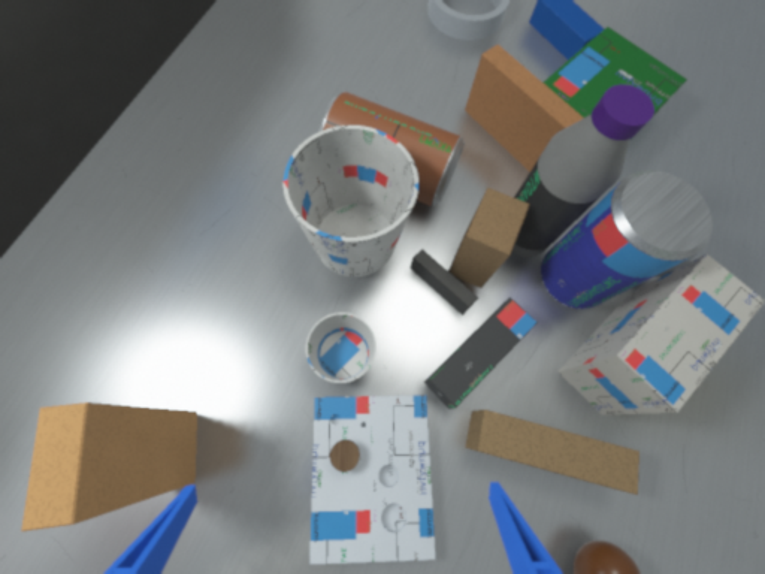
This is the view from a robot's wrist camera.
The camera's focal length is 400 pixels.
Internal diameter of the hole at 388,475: 1.6cm
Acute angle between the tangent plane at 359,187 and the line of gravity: 6°
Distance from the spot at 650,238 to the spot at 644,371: 8.6cm
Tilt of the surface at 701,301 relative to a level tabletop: 0°
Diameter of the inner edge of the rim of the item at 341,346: 5.1cm
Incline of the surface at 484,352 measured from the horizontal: 0°
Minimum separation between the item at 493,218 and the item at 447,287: 0.8cm
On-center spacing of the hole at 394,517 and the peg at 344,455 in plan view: 5.6cm
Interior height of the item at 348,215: 9.4cm
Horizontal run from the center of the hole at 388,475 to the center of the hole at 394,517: 2.8cm
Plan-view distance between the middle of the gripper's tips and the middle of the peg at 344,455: 1.0cm
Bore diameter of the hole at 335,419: 0.8cm
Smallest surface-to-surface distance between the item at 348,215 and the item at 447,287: 1.8cm
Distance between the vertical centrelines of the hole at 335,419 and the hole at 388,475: 5.7cm
